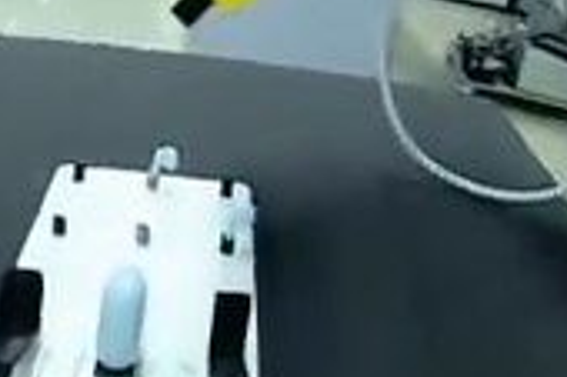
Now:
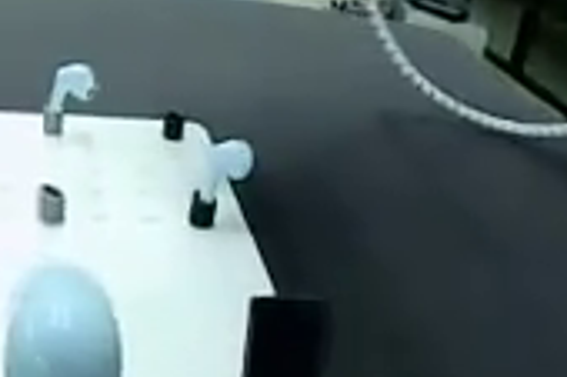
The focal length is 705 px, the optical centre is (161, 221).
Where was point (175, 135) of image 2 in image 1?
[227, 192]
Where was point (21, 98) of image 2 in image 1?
[137, 157]
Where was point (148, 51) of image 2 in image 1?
[232, 122]
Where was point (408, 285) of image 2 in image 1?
[342, 299]
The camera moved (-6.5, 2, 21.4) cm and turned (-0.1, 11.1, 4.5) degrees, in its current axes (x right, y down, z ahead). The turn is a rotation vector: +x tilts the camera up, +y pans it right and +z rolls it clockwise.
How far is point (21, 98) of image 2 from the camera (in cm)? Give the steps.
Same point in image 1: (137, 157)
Lens distortion: small
Without the rotation = (137, 157) rotated by (0.1, -11.1, -4.5) degrees = (-7, 162)
Disparity in y = 162 − 98 = 64 px
Pixels from centre = 162 − 221 = -59 px
Depth = (focal length × move down − pixels from centre × move ahead) / disparity = (705 × 2 − (-59) × 21.4) / 64 = (1410 − (-1262.6)) / 64 = 2672.6 / 64 = 41.8 cm
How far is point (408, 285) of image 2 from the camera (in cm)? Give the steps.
Same point in image 1: (342, 299)
Lens distortion: too large to triangulate
Estimated depth ≈ 27.5 cm
